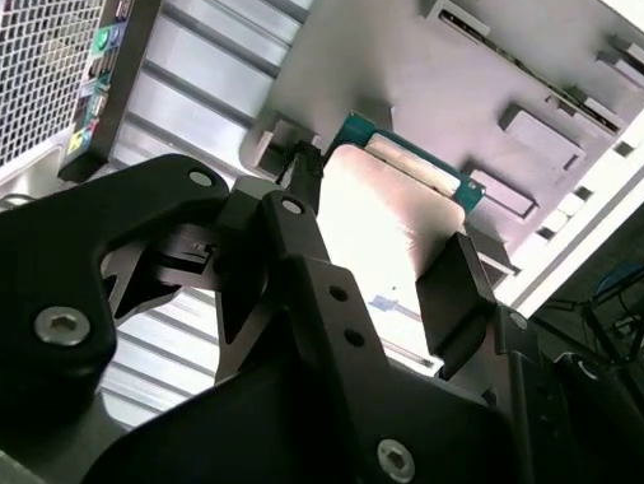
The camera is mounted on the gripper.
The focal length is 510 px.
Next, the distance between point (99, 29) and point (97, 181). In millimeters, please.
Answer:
229 mm
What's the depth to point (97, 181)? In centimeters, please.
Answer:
9.4 cm
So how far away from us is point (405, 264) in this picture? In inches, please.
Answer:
6.2 in
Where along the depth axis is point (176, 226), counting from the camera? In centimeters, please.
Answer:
10.1 cm
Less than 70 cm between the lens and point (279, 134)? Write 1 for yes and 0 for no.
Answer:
1
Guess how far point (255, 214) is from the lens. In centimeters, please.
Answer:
11.8 cm
